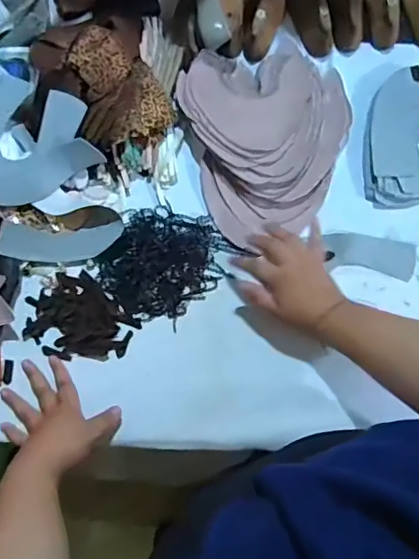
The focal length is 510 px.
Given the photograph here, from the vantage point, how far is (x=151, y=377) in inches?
25.20

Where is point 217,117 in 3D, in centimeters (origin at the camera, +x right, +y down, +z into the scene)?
(0.8, -21.4, 69.1)

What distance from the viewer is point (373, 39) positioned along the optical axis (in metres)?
0.784

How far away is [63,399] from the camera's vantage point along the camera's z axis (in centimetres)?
61.3

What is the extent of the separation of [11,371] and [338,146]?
0.533 metres

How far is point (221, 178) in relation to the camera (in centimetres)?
71.6

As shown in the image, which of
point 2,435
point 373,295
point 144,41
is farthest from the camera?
point 144,41

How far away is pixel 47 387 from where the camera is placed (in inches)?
24.47

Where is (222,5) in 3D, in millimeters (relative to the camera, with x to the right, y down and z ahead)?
(15, -365, 699)

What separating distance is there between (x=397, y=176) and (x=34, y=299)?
20.51 inches

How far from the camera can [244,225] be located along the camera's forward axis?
2.291 feet

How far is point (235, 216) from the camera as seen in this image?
2.313ft

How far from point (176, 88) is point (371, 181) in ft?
0.985

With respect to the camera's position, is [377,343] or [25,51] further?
[25,51]

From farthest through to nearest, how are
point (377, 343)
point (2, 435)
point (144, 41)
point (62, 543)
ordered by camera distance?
point (144, 41) > point (2, 435) > point (377, 343) > point (62, 543)

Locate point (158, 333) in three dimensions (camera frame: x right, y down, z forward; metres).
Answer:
(-0.068, 0.072, 0.658)

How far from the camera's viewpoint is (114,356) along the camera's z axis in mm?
644

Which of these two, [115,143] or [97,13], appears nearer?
[115,143]

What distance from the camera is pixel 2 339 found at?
64.1 centimetres

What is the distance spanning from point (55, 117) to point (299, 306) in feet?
1.301

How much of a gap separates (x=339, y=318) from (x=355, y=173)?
0.252 m

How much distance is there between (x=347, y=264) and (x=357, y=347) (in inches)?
6.81
